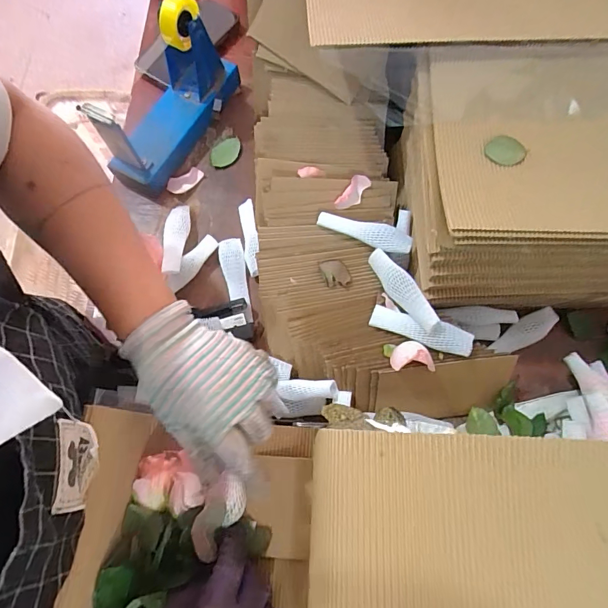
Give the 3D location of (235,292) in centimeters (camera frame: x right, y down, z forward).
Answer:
(-7.7, -1.3, 45.1)

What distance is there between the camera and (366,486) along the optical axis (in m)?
0.218

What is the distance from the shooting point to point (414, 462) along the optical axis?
21.1 centimetres

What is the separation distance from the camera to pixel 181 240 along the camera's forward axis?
0.469 meters

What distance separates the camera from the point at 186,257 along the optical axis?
0.467 meters

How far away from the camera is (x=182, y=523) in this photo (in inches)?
12.35

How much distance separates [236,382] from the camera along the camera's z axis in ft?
0.952

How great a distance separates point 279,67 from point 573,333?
0.456 meters

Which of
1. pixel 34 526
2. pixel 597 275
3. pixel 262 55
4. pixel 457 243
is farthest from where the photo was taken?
pixel 262 55

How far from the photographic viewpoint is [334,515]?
0.737 feet

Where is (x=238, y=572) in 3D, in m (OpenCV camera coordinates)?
(-0.049, 0.200, 0.298)

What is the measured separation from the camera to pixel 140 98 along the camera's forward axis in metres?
0.574

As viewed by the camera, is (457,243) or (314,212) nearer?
(457,243)

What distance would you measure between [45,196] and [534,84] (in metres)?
0.416

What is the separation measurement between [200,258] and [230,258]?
0.117 feet

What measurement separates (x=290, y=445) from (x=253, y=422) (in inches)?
3.65

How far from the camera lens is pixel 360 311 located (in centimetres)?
40.3

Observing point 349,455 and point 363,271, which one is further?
point 363,271

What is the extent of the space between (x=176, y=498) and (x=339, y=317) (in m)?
0.214

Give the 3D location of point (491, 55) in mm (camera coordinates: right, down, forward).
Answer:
(169, -224, 360)

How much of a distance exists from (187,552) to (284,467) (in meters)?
0.098

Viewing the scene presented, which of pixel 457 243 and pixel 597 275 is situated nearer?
pixel 457 243

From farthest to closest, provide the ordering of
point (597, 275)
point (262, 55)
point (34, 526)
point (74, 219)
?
point (262, 55) → point (597, 275) → point (74, 219) → point (34, 526)
